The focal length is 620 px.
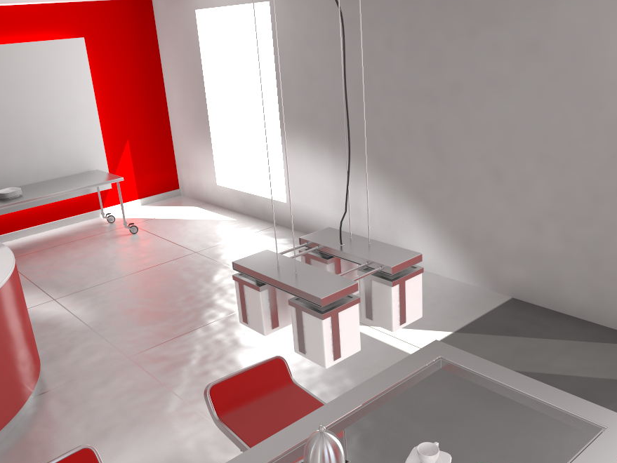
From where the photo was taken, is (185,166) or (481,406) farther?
(185,166)

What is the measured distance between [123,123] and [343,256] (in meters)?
7.17

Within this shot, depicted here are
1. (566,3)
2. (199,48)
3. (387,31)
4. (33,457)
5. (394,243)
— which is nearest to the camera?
(33,457)

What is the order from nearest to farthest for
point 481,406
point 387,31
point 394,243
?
point 481,406
point 387,31
point 394,243

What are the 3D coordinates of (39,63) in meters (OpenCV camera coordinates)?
(-2.99, -1.87, 6.90)

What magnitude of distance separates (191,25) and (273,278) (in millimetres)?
6744

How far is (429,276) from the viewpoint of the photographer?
5.49m

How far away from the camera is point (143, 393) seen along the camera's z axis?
404 cm

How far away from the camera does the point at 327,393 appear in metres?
3.89

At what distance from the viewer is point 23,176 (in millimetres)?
7018

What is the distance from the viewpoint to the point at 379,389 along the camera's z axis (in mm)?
2158

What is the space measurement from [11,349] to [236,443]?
2040 millimetres

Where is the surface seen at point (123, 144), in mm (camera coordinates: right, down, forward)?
(-2399, -1126, 8059)

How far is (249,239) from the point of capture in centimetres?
676

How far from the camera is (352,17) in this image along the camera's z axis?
5.48 m

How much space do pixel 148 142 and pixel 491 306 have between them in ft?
17.2

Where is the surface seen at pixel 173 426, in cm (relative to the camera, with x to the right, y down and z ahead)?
(-80, 116, 368)

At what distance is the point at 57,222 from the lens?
7665 millimetres

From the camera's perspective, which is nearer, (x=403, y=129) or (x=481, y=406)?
(x=481, y=406)

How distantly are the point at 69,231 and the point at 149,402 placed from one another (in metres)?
4.18

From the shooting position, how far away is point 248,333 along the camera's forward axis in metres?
4.72

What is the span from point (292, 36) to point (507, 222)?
2.81 m
